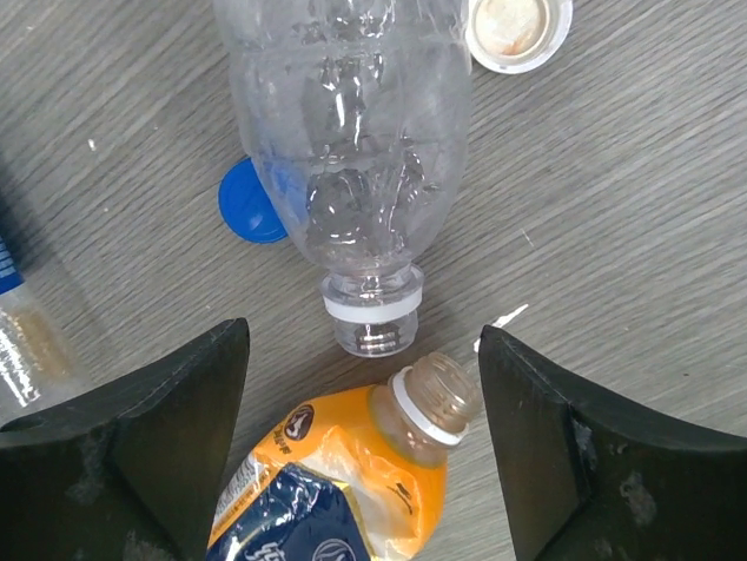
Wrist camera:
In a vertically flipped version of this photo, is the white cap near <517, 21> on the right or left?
right

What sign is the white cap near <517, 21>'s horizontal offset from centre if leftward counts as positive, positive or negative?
negative

